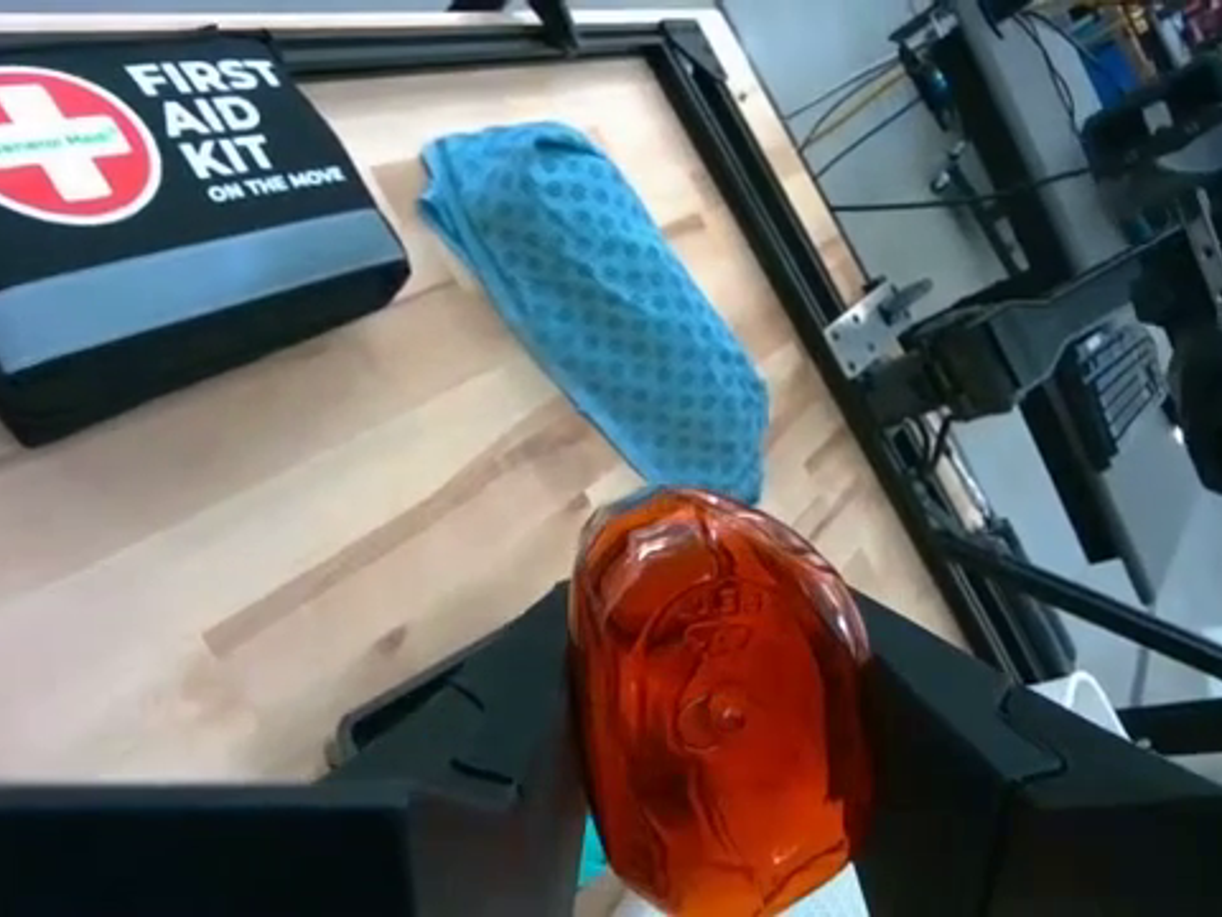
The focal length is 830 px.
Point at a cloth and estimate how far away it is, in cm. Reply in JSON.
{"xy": [538, 215], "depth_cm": 46.2}
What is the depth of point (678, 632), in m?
0.081
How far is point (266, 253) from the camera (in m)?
0.329
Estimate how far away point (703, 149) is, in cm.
71.6
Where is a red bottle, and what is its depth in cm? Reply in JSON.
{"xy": [719, 645], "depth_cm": 8.1}
